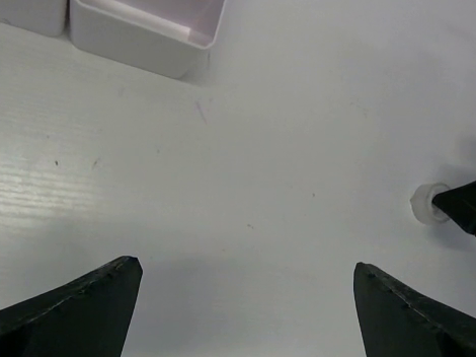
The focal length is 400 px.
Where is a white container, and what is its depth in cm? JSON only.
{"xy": [166, 5], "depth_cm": 31.1}
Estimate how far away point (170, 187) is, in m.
0.337
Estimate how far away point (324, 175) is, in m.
0.409
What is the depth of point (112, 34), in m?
0.273
